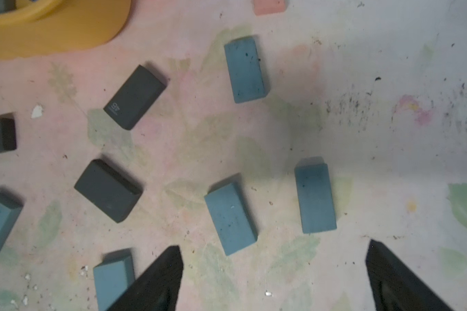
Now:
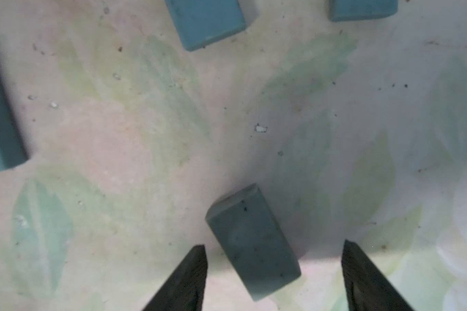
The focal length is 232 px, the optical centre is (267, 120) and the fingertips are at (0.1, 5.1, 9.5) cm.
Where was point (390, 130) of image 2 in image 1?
[349, 292]
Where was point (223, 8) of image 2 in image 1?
[245, 235]
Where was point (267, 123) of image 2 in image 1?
[271, 290]
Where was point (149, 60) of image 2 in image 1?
[207, 256]
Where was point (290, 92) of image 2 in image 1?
[284, 270]
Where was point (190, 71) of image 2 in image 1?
[228, 261]
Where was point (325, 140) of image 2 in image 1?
[308, 300]
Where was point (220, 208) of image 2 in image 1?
out of view
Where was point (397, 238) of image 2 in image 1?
out of view
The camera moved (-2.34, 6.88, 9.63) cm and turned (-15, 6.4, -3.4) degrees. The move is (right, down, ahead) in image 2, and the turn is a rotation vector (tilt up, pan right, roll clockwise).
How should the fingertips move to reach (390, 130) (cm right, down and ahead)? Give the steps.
Match in image 1: (349, 292)
Lens distortion: small
Without the rotation = (349, 292) rotated by (15, -6.4, 3.4) degrees = (305, 211)
Shift in x = 305 - 390 = -85 px
Pixels from centre = 305 - 267 = 38 px
Depth = (focal length * move right - pixels from centre * move ahead) / shift = (232 * (-2.34) - 38 * 9.63) / (-85) = (-542.88 - 365.94) / (-85) = -908.82 / (-85) = 10.7 cm
Right of the camera = (x - centre x) * depth / focal length = (390 - 267) * 10.7 / 232 = 5.7 cm
Down from the camera = (y - centre y) * depth / focal length = (130 - 120) * 10.7 / 232 = 0.5 cm
Offset = (right, down, depth) - fingertips = (5.7, 0.5, 10.7) - (0.1, 5.1, 9.5) = (5.6, -4.6, 1.2) cm
Is that point where the fingertips would close? no
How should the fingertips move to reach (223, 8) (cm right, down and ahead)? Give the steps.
Match in image 1: (245, 235)
Lens distortion: small, but non-square pixels can throw off triangulation
Depth ~ 8.5 cm
Right of the camera ~ -1.6 cm
Down from the camera ~ -3.8 cm
Offset = (right, down, depth) - fingertips = (-1.6, -3.8, 8.5) - (0.1, 5.1, 9.5) = (-1.7, -8.9, -1.0) cm
Is that point where the fingertips would close? no
